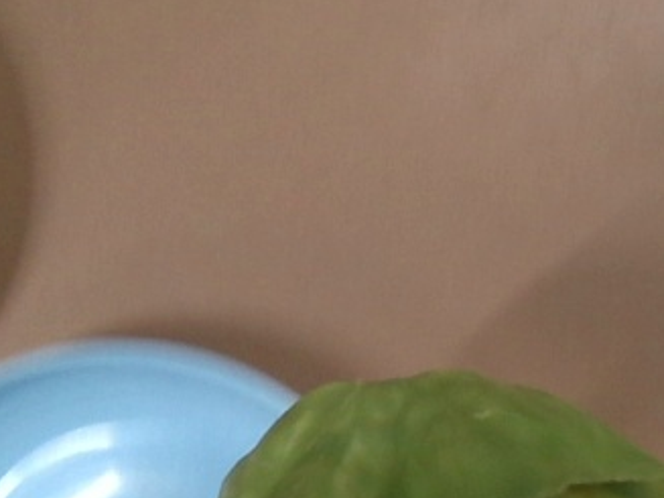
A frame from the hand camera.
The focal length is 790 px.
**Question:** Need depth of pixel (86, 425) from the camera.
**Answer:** 0.260m.

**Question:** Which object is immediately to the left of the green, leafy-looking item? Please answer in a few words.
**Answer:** The light blue dish

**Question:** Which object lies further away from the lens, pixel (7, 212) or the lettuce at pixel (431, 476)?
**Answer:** Pixel (7, 212) is farther.

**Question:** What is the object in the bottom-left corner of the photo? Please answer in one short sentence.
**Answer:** It is a glossy, light blue round dish, only partly in view.

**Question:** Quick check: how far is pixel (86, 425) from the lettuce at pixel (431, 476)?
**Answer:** About 0.151m apart.

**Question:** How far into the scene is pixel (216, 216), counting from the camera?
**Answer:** Roughly 0.273m from the viewpoint.

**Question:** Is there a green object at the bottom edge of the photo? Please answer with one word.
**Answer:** Yes

